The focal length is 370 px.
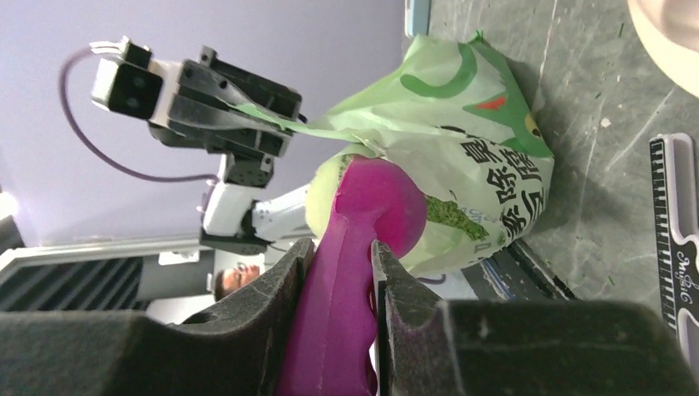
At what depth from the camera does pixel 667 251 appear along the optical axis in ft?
0.636

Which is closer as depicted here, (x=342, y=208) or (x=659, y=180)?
(x=342, y=208)

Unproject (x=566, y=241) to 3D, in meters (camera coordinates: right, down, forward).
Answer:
(0.175, 0.035, 0.294)

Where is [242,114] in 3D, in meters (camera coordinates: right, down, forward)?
(-0.085, -0.066, 0.295)

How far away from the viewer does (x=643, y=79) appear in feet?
0.702

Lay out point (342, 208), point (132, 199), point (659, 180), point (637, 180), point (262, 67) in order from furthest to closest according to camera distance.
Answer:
point (132, 199) → point (262, 67) → point (637, 180) → point (659, 180) → point (342, 208)

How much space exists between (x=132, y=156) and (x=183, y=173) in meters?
0.112

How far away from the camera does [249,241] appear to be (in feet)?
2.142

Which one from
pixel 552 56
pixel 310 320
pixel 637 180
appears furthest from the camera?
pixel 552 56

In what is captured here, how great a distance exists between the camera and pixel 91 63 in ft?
2.448

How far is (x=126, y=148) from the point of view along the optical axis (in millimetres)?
825

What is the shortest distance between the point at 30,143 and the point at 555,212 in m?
0.997

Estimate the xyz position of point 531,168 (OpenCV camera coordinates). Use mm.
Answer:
(134, -21, 267)

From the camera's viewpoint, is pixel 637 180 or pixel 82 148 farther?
pixel 82 148

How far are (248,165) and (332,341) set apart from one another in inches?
15.40

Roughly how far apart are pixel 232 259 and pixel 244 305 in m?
1.109

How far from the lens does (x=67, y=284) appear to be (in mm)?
2862

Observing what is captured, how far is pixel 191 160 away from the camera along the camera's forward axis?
850 mm

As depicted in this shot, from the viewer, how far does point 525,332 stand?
3.2 cm

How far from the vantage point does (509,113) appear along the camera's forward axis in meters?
0.290

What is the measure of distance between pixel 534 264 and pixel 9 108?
39.24 inches

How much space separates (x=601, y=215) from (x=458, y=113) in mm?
124

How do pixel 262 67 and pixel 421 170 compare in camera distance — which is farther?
pixel 262 67
